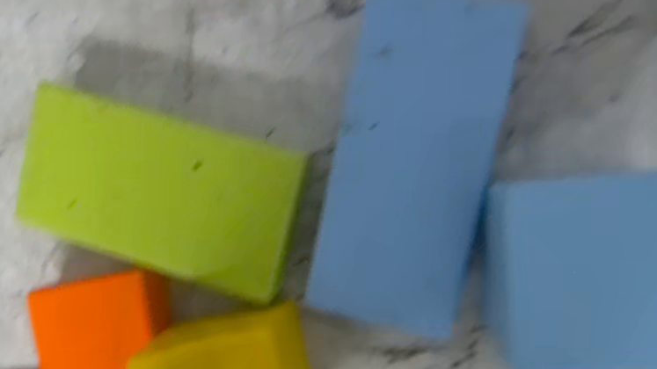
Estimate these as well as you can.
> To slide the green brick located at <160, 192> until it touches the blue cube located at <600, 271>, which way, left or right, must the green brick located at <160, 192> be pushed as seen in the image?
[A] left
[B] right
B
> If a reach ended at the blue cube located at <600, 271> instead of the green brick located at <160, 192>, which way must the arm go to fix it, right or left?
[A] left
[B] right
A
